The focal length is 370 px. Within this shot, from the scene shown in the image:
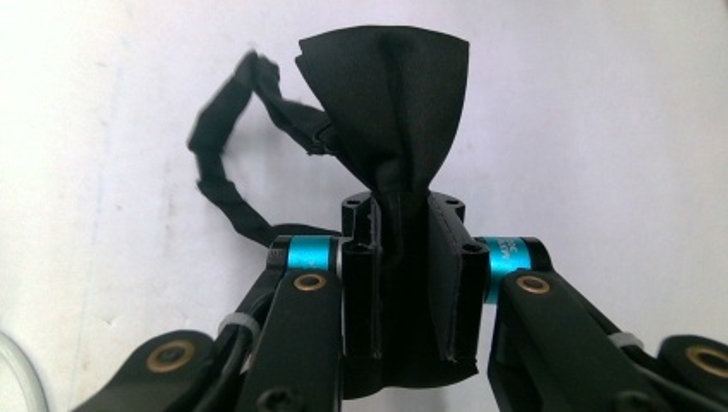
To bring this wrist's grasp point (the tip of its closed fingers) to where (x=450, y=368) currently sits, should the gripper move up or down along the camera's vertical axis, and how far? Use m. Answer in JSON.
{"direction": "down", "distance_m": 0.032}

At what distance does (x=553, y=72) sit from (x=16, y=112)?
11.23 inches

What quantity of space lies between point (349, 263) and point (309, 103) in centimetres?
12.7

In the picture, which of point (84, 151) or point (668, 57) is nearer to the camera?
point (668, 57)

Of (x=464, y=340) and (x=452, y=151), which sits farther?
(x=452, y=151)

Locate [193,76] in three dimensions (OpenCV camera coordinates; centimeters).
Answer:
(-9.1, -6.9, 19.8)

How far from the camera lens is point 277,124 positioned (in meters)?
0.178

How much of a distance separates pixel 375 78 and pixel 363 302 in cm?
5.1

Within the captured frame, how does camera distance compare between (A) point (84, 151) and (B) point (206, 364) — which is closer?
(B) point (206, 364)

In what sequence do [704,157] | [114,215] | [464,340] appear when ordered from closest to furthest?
[464,340]
[704,157]
[114,215]

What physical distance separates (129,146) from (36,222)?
0.059m

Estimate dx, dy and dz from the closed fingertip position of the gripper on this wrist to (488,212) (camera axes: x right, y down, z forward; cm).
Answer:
(4.4, -0.5, 4.6)

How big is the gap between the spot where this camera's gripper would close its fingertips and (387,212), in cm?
2.6

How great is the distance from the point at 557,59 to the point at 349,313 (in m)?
0.162

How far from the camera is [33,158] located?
19.8cm

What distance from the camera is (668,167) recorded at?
0.155 metres

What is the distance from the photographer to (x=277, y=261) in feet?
0.271

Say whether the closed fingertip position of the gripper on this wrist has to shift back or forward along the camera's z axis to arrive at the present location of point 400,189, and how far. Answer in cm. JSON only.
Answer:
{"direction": "back", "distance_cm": 2.5}

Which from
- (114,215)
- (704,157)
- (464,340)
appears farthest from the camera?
(114,215)

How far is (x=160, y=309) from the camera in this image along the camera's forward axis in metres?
0.167

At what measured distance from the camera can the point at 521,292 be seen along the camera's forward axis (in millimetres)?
65

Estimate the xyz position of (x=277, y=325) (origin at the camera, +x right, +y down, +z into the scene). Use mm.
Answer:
(-13, 18, 57)

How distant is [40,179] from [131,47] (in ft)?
0.283

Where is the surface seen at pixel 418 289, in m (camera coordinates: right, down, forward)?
(0.013, 0.020, 0.088)

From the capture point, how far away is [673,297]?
0.467 feet

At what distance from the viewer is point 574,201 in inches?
6.15

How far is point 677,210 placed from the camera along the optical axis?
150mm
